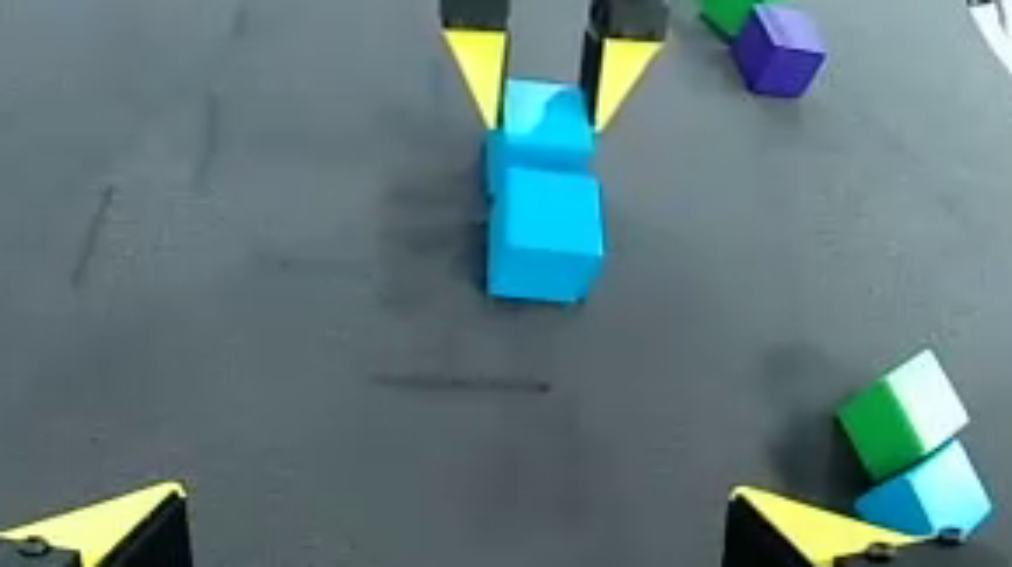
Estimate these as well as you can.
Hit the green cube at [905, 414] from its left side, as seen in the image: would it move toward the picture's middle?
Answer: no
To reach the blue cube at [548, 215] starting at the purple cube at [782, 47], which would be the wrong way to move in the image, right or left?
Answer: right
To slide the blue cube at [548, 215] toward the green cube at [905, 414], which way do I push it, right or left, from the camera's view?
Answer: right
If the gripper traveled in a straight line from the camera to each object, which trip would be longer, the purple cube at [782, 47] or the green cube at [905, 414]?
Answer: the purple cube
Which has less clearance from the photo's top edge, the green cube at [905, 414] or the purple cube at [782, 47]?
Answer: the purple cube
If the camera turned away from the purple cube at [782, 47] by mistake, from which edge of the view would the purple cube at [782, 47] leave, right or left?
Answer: right
